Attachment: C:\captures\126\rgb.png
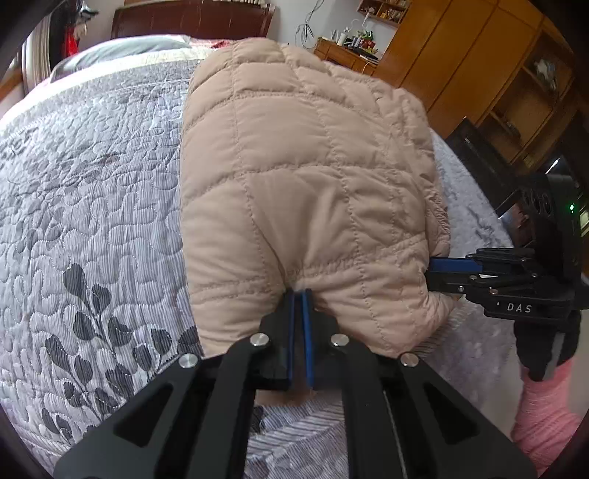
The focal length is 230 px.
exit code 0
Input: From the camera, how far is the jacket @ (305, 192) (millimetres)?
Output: 121 millimeters
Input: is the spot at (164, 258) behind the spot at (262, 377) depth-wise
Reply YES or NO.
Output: YES
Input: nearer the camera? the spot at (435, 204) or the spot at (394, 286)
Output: the spot at (394, 286)
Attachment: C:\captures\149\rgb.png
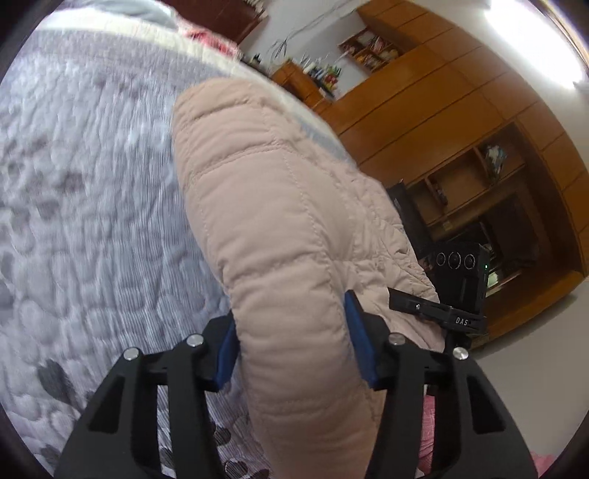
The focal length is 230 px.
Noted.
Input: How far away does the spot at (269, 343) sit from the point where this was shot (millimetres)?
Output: 93 millimeters
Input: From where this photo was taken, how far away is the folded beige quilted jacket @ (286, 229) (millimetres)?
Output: 107 millimeters
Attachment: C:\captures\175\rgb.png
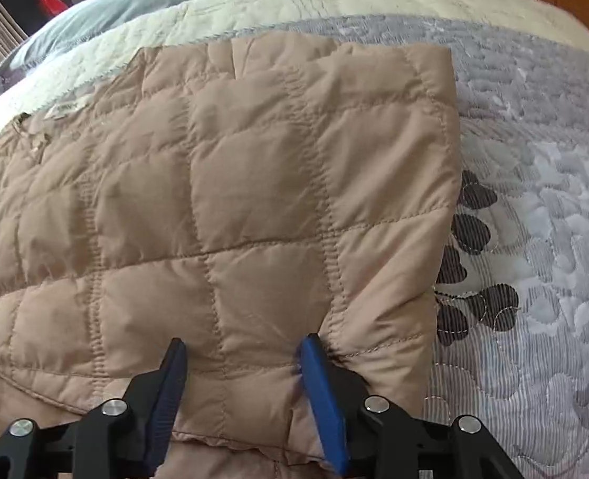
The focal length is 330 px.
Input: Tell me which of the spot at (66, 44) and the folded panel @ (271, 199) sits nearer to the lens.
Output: the folded panel @ (271, 199)
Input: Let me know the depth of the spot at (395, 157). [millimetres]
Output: 114 millimeters
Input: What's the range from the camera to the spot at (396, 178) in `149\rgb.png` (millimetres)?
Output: 1487 millimeters
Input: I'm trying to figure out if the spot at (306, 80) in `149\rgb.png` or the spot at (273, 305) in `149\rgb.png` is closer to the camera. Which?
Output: the spot at (273, 305) in `149\rgb.png`
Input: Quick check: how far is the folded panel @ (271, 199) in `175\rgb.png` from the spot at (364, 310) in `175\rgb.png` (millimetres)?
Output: 51 millimeters
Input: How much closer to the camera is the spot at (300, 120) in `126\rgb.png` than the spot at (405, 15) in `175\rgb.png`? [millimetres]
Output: 102 millimeters
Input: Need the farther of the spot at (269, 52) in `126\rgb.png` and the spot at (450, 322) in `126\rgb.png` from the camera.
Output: the spot at (450, 322) in `126\rgb.png`
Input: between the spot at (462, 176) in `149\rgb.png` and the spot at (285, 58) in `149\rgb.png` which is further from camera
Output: the spot at (285, 58) in `149\rgb.png`
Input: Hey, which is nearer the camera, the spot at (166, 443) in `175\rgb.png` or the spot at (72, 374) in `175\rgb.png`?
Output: the spot at (166, 443) in `175\rgb.png`
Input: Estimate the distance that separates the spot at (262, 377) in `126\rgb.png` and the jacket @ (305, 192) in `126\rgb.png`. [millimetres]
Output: 93 millimeters
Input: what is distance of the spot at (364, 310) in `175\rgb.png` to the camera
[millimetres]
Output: 101 millimeters
